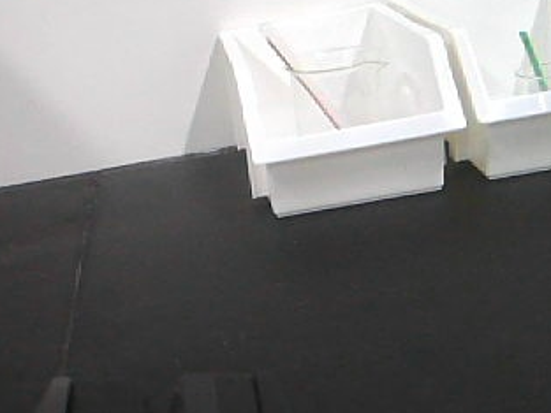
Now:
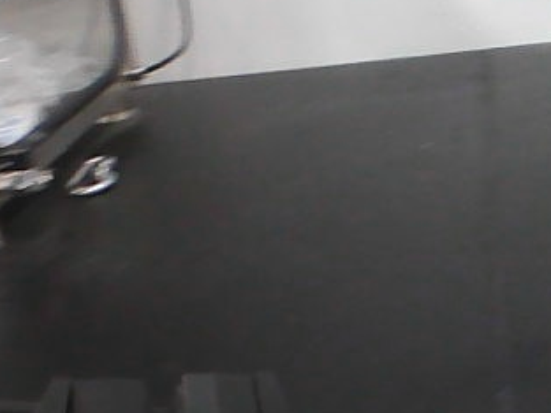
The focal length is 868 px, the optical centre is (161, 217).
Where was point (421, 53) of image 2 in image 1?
[27, 179]
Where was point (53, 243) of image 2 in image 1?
out of view
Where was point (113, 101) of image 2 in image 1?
out of view
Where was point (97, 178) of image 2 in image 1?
out of view
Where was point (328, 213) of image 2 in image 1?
out of view
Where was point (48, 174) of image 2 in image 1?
out of view
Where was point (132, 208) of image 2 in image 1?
out of view
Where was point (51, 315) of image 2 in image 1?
out of view
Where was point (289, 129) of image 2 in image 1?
out of view
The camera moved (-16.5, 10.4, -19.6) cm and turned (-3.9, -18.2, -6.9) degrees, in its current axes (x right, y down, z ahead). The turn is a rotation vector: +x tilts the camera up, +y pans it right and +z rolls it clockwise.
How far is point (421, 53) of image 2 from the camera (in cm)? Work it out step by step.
Same point in image 1: (27, 179)
Lens distortion: small
With the camera's turn undone = (27, 179) rotated by (3.9, 18.2, 6.9) degrees = (314, 120)
Shift in x = 314 - 421 = -107 px
Pixels from centre = 314 - 161 = 153 px
Depth = (focal length * move right - pixels from centre * move ahead) / shift = (868 * (-16.5) - 153 * (-19.6)) / (-107) = (-14322 - (-2998.8)) / (-107) = -11323.2 / (-107) = 105.8 cm
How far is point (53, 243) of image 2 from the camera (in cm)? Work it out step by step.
Same point in image 1: out of view, so can't triangulate
Estimated depth ~ 71.0 cm
